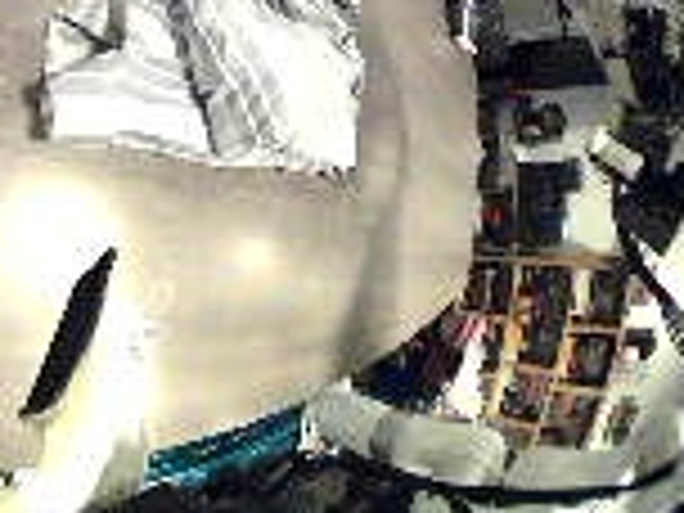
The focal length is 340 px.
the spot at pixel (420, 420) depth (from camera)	54 centimetres
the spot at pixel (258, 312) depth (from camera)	34 centimetres
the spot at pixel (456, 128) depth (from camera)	84 centimetres
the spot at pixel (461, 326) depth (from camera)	192 centimetres
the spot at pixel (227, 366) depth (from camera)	31 centimetres
